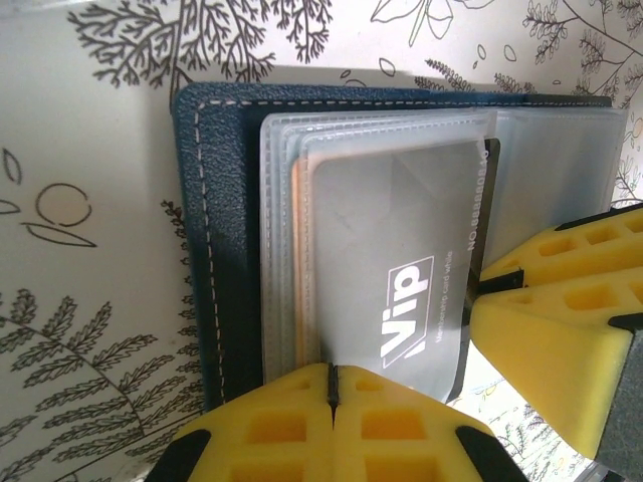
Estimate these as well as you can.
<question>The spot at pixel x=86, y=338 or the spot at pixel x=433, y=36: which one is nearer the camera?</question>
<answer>The spot at pixel x=86, y=338</answer>
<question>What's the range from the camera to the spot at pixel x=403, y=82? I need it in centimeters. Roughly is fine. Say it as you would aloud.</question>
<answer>Nine centimetres</answer>
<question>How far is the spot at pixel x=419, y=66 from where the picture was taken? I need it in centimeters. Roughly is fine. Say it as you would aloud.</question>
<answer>Ten centimetres</answer>
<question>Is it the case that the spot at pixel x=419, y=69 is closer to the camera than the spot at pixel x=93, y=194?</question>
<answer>No</answer>
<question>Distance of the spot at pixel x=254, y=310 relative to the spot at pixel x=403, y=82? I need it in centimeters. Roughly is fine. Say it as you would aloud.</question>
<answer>Six centimetres</answer>
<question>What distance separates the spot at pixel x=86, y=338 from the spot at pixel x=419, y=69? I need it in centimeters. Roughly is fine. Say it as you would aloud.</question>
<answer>Nine centimetres</answer>
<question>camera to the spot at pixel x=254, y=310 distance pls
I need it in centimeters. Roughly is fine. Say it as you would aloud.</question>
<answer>Eight centimetres</answer>
